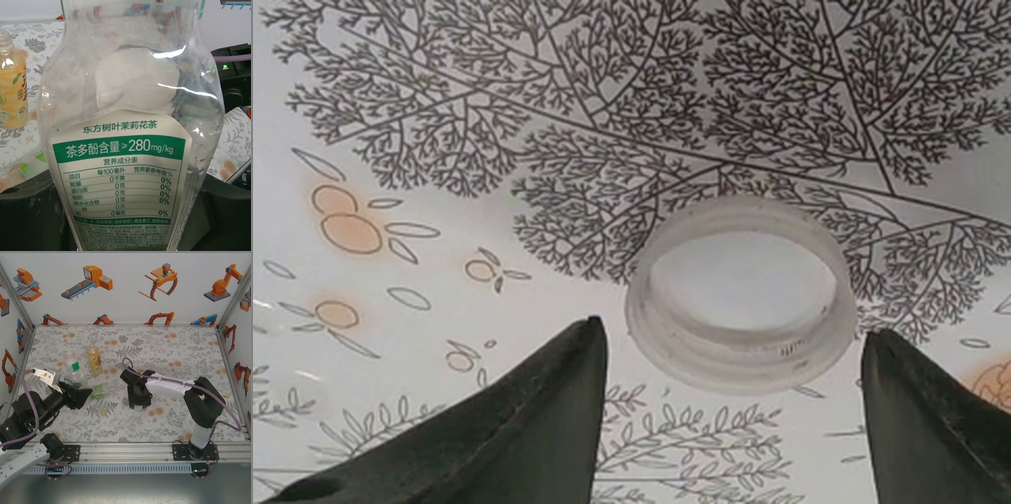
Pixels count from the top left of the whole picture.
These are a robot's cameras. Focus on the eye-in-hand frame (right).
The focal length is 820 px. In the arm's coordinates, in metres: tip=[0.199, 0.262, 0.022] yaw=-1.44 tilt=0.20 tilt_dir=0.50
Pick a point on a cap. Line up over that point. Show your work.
Cap: pixel (739, 294)
Where the gripper would land: (738, 293)
Error right in the image: about 0.000 m
Error up in the image: about -0.001 m
Image right, in the arm's axes = (cos(yaw), sin(yaw)) = (cos(-1.44), sin(-1.44)) = (0.130, -0.991)
Image up, in the arm's axes = (-sin(yaw), cos(yaw)) = (0.991, 0.130)
Move = error right * image right + error up * image up = 0.000 * (0.130, -0.991) + (-0.001) * (0.991, 0.130) = (-0.001, 0.000) m
Goal = tip + move = (0.199, 0.262) + (-0.001, 0.000) = (0.198, 0.262) m
Distance to move = sqrt((-0.001)^2 + 0.000^2) = 0.001 m
Lined up already (within 0.02 m)? 0.001 < 0.02, so yes
